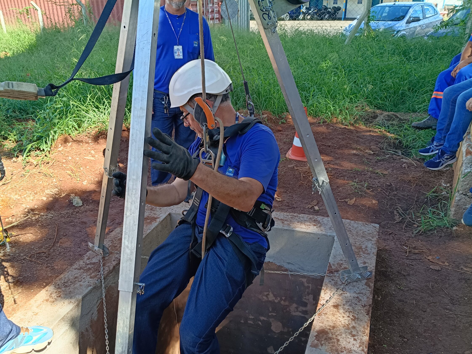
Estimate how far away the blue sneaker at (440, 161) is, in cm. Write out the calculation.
Edge pixels: (426, 167), (455, 154)
True span parallel to the image plane ≈ 28.1 cm
Span in pixels = sqrt((455 - 426)^2 + (167 - 154)^2) = 32 px
Focal length ≈ 400 px
Depth = focal length * true span / span in pixels = 400 * 28.1 / 32 = 351.2 cm
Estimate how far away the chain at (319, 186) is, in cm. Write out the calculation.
Edge pixels: (312, 177), (312, 194)
True span parallel to the image plane ≈ 8.3 cm
Span in pixels = 194 - 177 = 17 px
Depth = focal length * true span / span in pixels = 400 * 8.3 / 17 = 195.3 cm
